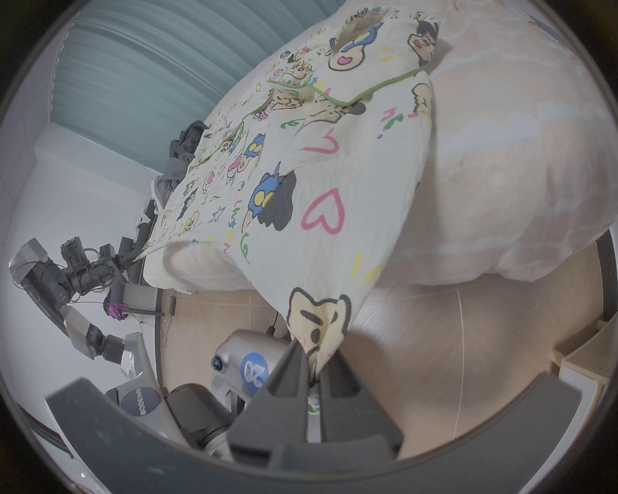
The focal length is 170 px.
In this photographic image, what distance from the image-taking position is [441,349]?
0.980 ft

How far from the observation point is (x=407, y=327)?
1.204 feet

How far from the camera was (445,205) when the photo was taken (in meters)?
0.07

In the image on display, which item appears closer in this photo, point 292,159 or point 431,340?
point 292,159

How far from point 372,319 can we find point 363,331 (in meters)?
0.04

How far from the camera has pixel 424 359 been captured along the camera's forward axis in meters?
0.32

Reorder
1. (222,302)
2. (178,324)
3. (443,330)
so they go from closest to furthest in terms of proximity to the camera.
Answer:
1. (443,330)
2. (222,302)
3. (178,324)

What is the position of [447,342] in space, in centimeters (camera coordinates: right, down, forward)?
(34.0, 23.5, 29.6)

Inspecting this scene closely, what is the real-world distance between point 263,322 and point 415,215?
71.6 centimetres

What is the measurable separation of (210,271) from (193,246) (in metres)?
0.05

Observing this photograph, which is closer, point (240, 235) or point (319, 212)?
point (319, 212)

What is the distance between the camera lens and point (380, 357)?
380 mm

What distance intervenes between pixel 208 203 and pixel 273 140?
0.16 meters

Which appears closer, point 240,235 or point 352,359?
point 240,235

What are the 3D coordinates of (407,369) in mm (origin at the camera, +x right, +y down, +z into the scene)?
(256, 317, 328)

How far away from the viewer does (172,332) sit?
4.407ft

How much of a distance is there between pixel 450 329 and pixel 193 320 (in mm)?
1516

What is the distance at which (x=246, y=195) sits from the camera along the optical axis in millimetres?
168

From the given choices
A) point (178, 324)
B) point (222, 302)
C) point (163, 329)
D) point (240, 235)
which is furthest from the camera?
point (163, 329)

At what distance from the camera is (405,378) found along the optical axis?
1.055 feet

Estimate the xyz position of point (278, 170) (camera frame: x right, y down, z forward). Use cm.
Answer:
(-2.7, -6.8, 14.0)

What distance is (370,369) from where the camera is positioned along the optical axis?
380mm

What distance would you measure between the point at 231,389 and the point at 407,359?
45.8cm
